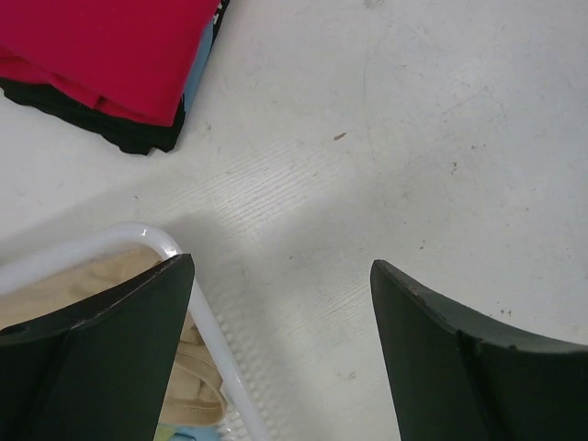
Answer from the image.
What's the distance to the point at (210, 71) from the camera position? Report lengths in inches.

13.3 in

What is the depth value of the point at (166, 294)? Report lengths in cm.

12.2 cm

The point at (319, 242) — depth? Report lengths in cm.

34.5 cm

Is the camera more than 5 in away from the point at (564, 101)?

yes

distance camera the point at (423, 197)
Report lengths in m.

0.344 m

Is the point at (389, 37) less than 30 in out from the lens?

yes

